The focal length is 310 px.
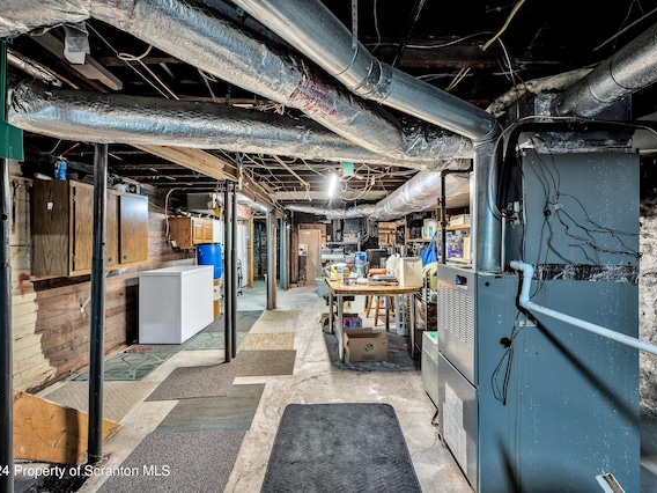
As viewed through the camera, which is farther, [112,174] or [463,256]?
[463,256]

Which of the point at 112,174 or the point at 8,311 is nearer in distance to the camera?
the point at 8,311

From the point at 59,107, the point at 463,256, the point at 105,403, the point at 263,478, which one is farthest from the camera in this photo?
the point at 463,256

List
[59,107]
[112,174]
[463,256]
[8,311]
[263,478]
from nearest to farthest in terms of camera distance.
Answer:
[8,311] < [59,107] < [263,478] < [112,174] < [463,256]

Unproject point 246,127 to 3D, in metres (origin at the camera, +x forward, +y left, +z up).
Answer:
(1.70, 0.44, 0.65)

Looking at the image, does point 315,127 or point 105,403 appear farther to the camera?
point 105,403

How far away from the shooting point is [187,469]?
1.92 m

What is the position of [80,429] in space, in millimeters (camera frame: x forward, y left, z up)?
(2042, 1586, -1174)

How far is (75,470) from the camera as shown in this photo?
76.3 inches

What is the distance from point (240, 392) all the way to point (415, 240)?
4.68 metres

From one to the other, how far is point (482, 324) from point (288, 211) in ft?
23.4

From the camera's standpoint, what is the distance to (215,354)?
3736mm

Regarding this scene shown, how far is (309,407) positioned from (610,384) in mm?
1998

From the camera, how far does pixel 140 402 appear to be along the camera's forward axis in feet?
8.83

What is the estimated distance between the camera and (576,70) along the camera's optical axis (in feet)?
5.05

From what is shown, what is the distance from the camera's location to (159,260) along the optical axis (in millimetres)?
4774

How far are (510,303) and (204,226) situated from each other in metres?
4.92

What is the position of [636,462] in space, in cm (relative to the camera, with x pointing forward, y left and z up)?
(156, -160, -112)

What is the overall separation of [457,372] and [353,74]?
169cm

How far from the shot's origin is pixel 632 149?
158 cm

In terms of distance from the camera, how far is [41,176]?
2.83 meters

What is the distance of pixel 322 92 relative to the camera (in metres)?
1.35

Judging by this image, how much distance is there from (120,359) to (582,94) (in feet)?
15.3
